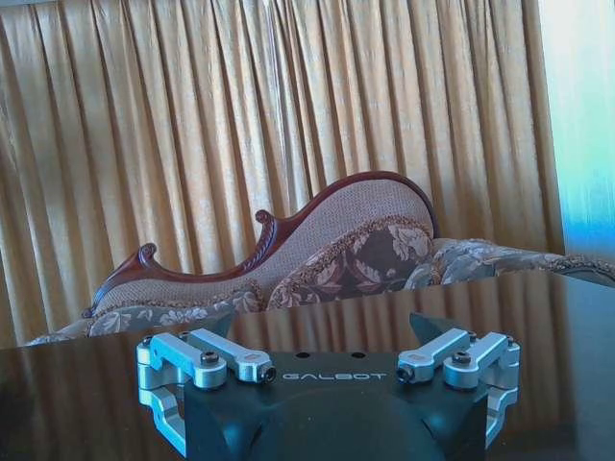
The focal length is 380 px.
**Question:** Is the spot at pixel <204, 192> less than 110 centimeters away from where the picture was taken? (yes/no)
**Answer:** no

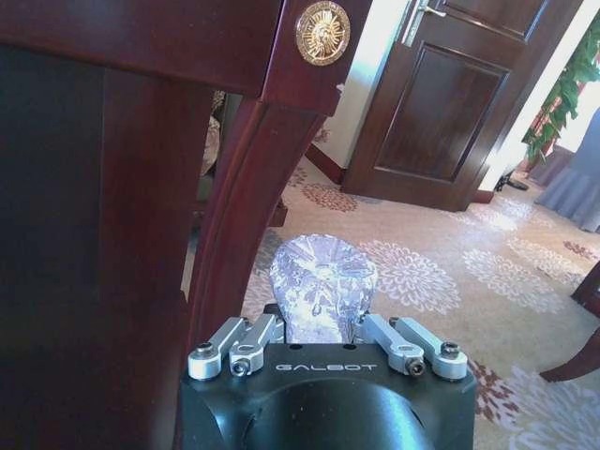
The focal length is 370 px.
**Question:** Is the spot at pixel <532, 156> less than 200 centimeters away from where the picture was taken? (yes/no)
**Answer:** no

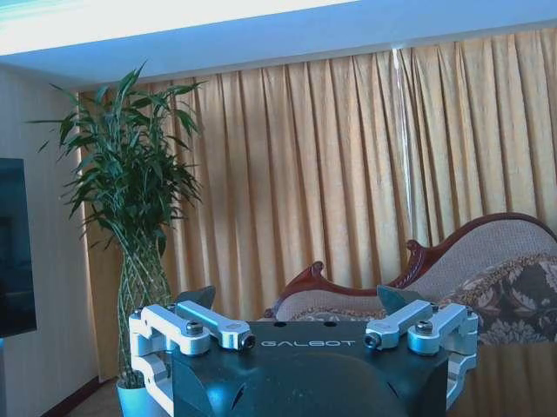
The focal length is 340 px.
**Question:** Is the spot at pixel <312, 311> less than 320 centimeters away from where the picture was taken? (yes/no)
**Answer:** yes

